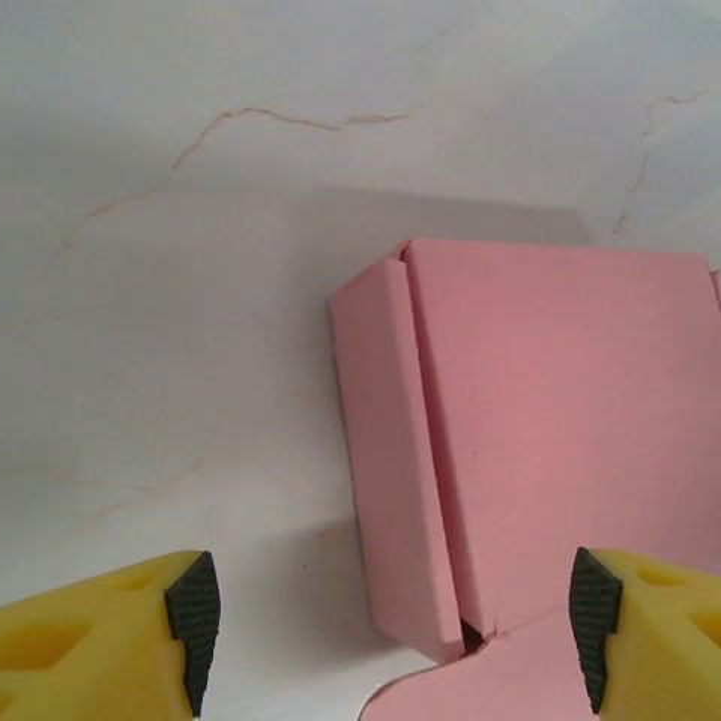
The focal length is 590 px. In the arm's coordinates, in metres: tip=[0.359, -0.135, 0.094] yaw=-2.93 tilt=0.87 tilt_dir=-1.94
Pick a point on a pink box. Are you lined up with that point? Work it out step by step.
Pink box: at (546, 397)
Going straight down, the gripper lands at: (237, 551)
Offset right in the image ≈ 0.071 m
Offset up in the image ≈ 0.041 m
Image right, in the arm's axes = (cos(yaw), sin(yaw)) = (cos(-2.93), sin(-2.93)) = (-0.978, -0.210)
Image up, in the arm's axes = (-sin(yaw), cos(yaw)) = (0.210, -0.978)
Move = offset right * image right + offset up * image up = 0.071 * (-0.978, -0.210) + 0.041 * (0.210, -0.978) = (-0.061, -0.055) m
New position = tip + move = (0.359, -0.135) + (-0.061, -0.055) = (0.298, -0.190) m
Distance to move = sqrt((-0.061)^2 + (-0.055)^2) = 0.082 m
Lined up (within 0.02 m)? 0.082 >= 0.02, so no
